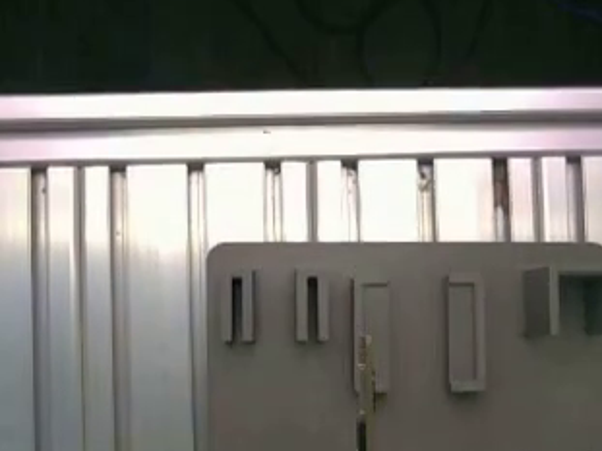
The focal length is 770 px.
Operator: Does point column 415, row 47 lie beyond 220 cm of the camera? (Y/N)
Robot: N
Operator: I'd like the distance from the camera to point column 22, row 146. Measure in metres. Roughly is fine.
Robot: 0.40 m
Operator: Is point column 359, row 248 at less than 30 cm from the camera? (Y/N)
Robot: N
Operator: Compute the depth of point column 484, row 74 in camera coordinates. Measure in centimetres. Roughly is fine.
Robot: 126 cm
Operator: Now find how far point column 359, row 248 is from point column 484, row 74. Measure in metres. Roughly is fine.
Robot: 0.94 m
